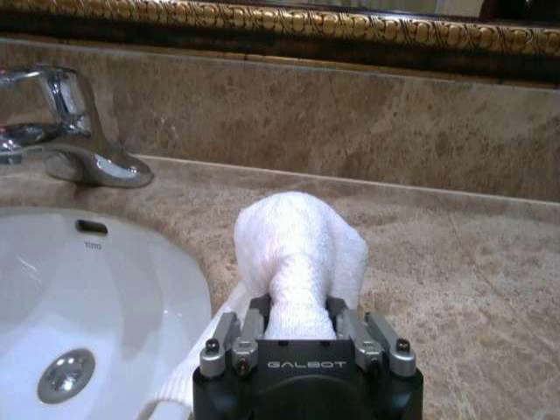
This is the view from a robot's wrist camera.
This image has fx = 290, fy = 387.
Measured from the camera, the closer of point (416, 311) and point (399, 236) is point (416, 311).
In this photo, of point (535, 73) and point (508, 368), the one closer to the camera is point (508, 368).
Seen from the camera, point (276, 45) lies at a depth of 37.3 centimeters.
